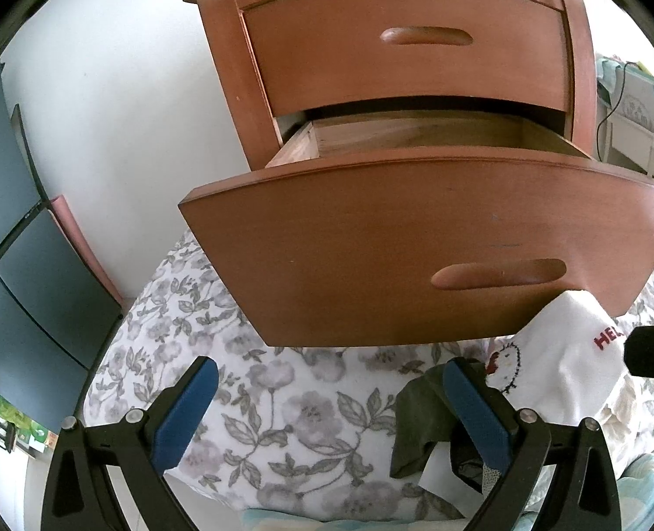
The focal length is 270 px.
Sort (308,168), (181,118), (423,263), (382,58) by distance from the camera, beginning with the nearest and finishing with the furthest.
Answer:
(308,168)
(423,263)
(382,58)
(181,118)

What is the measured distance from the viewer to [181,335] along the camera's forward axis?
426mm

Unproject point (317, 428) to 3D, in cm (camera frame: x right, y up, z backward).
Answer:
(-1.2, -18.8, -26.9)

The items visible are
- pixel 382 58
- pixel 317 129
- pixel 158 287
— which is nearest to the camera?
pixel 382 58

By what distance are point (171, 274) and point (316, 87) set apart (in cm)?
54.3

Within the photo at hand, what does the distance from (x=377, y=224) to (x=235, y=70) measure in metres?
0.262

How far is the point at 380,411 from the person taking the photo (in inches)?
10.62

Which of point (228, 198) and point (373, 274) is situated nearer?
point (228, 198)

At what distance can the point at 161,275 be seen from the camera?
0.594m

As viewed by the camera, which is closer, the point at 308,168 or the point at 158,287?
the point at 308,168

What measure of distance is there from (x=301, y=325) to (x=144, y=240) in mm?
1137

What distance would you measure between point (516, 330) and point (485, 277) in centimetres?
7.5

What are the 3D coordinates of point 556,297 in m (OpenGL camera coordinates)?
(0.170, -0.020, -0.143)

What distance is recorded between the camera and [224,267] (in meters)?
0.165

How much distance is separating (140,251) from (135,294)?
0.433 metres

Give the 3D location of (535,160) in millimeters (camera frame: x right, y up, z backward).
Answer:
(98, 52, -91)

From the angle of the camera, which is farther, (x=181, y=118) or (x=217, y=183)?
(x=181, y=118)

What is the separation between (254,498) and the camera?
207 millimetres

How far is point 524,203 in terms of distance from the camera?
0.106 metres

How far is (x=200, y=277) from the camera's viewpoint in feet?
1.784

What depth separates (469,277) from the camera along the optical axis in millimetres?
148

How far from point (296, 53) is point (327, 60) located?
0.036 meters

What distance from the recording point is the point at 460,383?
0.089 m
